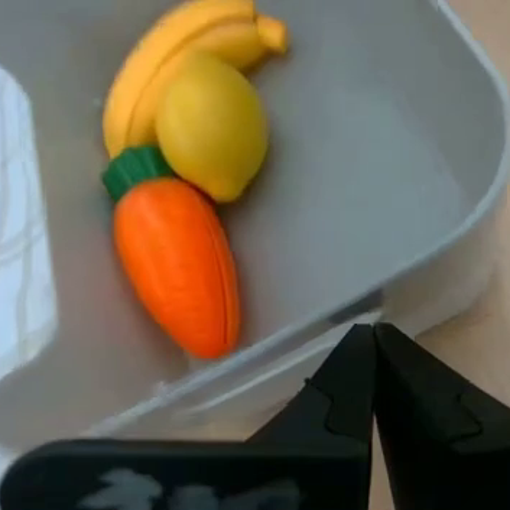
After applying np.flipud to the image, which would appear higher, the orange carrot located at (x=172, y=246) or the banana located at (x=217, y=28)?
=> the orange carrot
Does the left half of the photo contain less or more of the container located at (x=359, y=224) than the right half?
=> less
